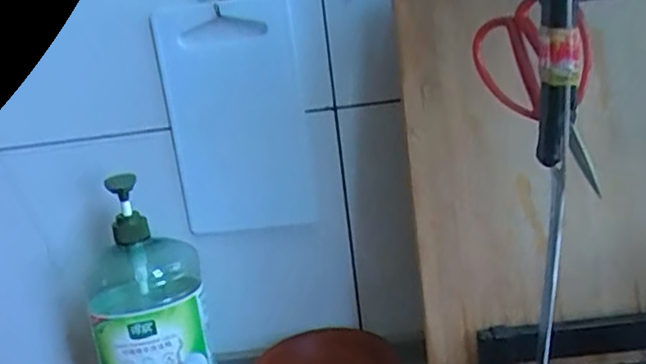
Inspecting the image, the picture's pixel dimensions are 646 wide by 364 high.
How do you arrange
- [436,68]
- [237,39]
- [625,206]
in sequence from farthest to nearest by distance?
[625,206] → [237,39] → [436,68]

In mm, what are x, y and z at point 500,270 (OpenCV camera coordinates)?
(166, 83, 590)

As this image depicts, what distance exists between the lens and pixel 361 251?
2.350ft

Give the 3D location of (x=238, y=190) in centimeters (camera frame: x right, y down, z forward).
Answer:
(-9.6, 1.0, 71.1)

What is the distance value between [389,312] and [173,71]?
355mm

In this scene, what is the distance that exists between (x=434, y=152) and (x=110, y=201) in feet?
1.219

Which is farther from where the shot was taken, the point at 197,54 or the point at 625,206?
the point at 625,206

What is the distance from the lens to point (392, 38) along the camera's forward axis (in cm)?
62.2

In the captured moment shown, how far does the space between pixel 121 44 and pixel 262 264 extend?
0.291 meters

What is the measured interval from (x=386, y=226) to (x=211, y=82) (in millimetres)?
246

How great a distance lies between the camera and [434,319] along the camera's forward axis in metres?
0.606

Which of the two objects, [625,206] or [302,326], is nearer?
[302,326]

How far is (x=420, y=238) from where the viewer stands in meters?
0.609

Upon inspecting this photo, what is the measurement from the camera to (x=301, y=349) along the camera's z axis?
0.691 meters

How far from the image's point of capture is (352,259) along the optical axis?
729 millimetres

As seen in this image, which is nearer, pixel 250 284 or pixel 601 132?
pixel 601 132

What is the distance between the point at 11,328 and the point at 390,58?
547mm

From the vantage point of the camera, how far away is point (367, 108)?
2.149ft

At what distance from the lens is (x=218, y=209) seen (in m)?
0.716

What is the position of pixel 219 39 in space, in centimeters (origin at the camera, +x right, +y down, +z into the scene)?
(-11.2, -15.3, 67.1)

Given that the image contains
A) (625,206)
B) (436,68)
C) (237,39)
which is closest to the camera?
(436,68)

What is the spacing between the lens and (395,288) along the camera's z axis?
67.0 centimetres

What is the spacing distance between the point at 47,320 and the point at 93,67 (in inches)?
12.07
